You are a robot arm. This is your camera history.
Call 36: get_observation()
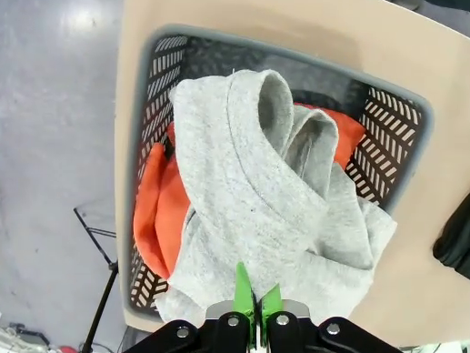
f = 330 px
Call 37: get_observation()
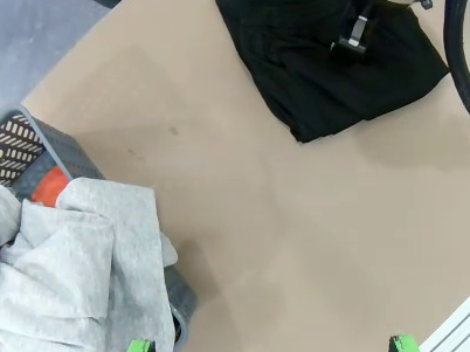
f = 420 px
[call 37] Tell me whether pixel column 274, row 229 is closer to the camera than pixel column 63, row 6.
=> yes
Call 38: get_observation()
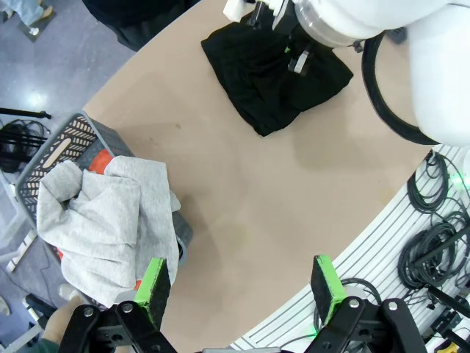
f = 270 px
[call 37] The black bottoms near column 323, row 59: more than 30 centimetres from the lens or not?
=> yes
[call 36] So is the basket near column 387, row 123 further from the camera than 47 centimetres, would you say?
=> no
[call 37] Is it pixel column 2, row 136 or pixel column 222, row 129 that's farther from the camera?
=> pixel column 222, row 129
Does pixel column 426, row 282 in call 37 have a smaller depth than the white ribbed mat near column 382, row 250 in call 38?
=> yes
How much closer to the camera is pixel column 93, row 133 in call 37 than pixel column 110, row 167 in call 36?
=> 86.8 centimetres
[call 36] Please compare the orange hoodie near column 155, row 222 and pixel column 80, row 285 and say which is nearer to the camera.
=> the orange hoodie near column 155, row 222
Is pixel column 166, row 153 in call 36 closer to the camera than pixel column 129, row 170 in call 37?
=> yes
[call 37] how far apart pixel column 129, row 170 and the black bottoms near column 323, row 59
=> around 26.7 centimetres
